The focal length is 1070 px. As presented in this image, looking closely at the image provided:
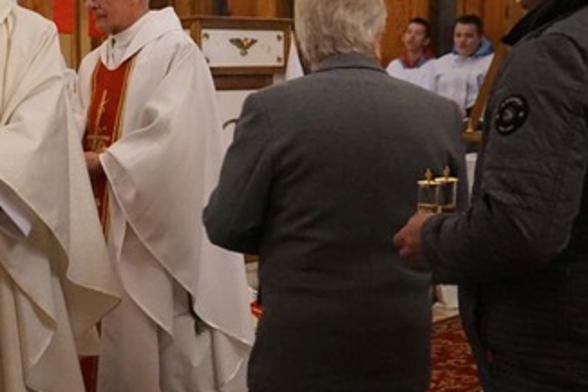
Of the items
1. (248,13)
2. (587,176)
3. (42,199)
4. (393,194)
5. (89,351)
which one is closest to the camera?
(587,176)

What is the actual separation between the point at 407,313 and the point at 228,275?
135cm

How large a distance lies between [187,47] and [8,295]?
44.3 inches

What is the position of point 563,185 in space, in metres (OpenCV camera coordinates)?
(0.44, -0.02, 1.81)

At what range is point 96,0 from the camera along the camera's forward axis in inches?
140

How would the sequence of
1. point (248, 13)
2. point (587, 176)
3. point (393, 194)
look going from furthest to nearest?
point (248, 13), point (393, 194), point (587, 176)

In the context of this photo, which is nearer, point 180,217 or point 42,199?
point 42,199

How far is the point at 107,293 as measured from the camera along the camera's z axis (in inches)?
120

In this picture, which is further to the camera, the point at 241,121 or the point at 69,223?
the point at 69,223

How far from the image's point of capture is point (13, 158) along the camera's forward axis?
268 cm

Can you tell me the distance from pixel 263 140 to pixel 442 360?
3.30m

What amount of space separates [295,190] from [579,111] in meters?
0.67

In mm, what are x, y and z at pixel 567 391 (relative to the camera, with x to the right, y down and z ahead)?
(474, 341, 1932)

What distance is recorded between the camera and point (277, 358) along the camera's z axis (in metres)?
2.30

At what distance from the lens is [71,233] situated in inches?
117

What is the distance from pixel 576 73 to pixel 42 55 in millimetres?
1640

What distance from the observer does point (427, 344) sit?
241cm

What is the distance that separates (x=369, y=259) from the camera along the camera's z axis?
2.30 meters

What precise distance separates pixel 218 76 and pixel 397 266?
4558 mm

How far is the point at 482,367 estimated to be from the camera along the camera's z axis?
2.09 meters

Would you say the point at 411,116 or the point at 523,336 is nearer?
the point at 523,336

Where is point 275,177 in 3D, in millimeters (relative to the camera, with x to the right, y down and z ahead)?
(-40, -39, 2299)

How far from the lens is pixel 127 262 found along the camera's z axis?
3430 mm
